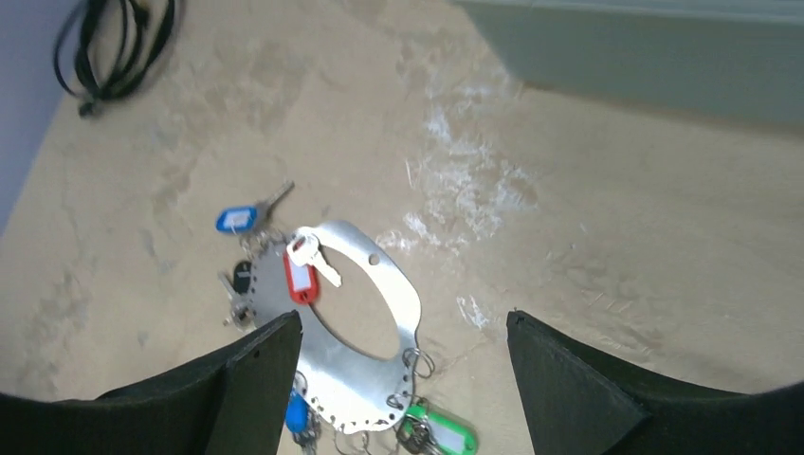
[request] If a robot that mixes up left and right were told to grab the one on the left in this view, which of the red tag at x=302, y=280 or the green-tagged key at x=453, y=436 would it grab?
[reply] The green-tagged key
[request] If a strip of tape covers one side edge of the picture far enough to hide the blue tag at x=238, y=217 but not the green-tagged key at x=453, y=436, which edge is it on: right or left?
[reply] Left
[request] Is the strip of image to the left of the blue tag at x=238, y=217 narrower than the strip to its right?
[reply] Yes
